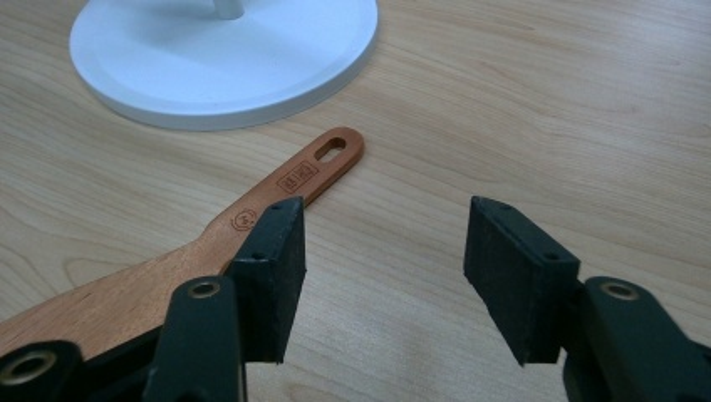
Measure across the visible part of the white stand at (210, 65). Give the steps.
Real size ≈ 17.8 cm
Endpoints: (76, 65), (363, 65)
Size in pixels = 363 - 76 = 287 px
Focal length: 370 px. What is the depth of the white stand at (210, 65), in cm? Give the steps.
Distance = focal length × real size / size in pixels = 370 × 17.8 / 287 = 22.9 cm
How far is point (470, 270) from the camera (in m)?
0.101
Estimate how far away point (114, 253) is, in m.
0.166
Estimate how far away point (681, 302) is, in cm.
15.6
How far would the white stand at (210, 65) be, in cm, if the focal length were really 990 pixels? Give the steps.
Distance = focal length × real size / size in pixels = 990 × 17.8 / 287 = 61.4 cm
